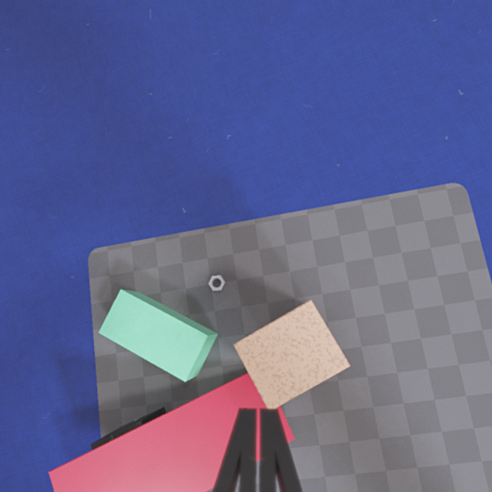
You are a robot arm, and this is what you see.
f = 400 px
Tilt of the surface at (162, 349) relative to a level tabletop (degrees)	0
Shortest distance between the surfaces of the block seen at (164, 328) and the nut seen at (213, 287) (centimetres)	4.0
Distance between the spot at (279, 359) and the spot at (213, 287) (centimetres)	18.9
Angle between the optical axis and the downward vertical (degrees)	13
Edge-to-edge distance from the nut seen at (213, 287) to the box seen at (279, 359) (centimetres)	6.4
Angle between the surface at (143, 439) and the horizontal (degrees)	28
